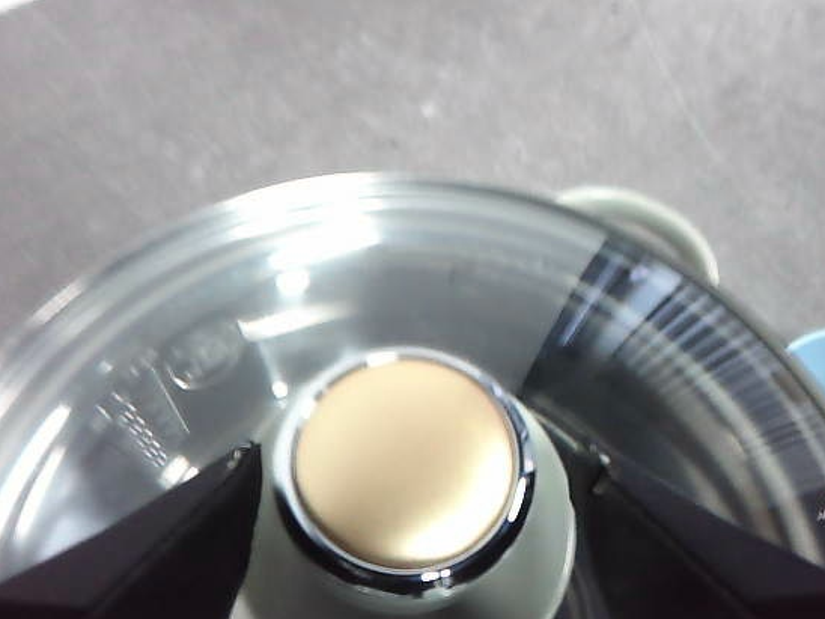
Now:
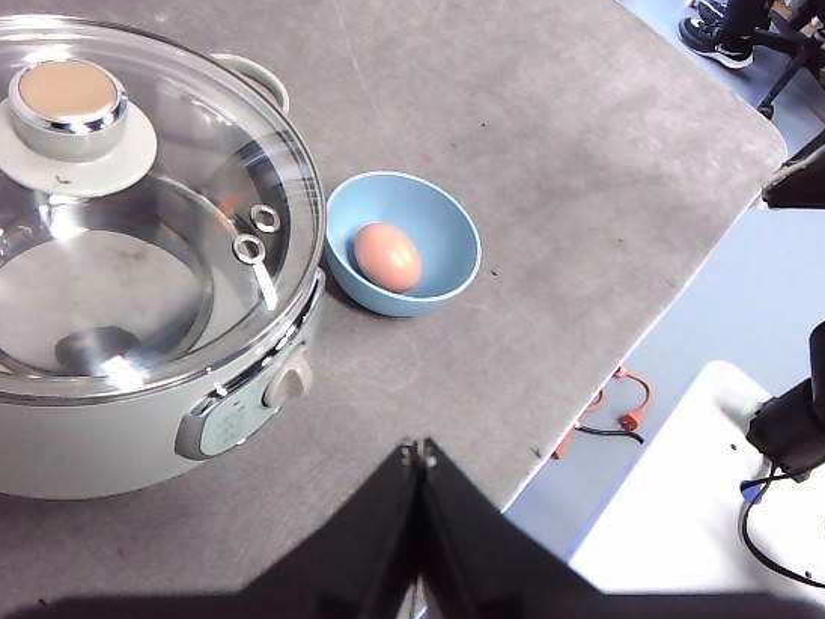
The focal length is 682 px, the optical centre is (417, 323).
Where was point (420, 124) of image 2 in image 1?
[817, 206]
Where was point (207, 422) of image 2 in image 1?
out of view
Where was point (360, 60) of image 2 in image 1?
[702, 120]
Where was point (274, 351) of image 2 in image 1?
out of view
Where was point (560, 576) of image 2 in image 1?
on the gripper
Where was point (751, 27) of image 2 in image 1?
out of view
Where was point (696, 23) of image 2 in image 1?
out of view
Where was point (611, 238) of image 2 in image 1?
out of view
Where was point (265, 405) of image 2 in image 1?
out of view
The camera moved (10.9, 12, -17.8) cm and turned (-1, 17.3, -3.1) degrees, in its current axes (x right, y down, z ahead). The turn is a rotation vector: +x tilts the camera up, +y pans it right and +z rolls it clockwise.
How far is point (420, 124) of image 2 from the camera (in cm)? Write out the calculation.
Same point in image 1: (817, 206)
Lens distortion: small
Without the rotation = (817, 206) rotated by (1, -17.3, 3.1) degrees = (581, 222)
Parallax in x = 581 − 420 = 161 px
Pixels from centre = 581 − 417 = 164 px
Depth = (focal length × move right − pixels from centre × move ahead) ÷ parallax = (682 × 10.9 − 164 × (-17.8)) ÷ 161 = (7433.8 − (-2919.2)) ÷ 161 = 10353 ÷ 161 = 64.3 cm
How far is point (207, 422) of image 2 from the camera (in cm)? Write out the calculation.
Same point in image 1: out of view, so can't triangulate
Depth ≈ 33.1 cm
